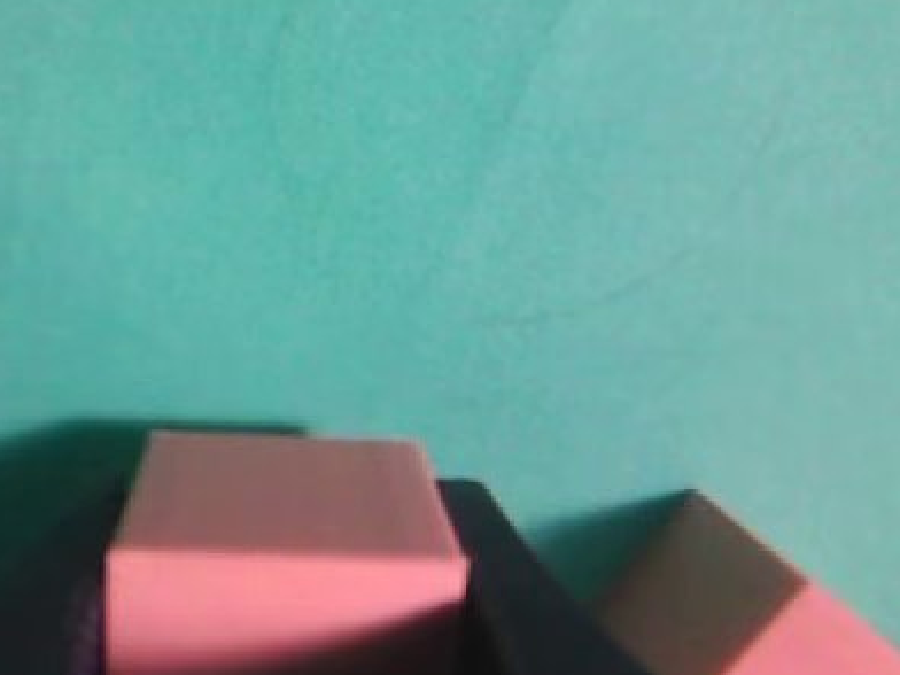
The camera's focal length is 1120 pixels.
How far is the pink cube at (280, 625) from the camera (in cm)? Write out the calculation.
Real size ≈ 2.8 cm
Endpoints: (109, 625), (455, 625)
Size in the image = 455 − 109 = 346 px
Depth = focal length × real size ÷ size in the image = 1120 × 2.8 ÷ 346 = 9.1 cm
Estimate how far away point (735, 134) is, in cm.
13.7
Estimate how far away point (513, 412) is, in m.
0.140
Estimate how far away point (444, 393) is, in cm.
14.0
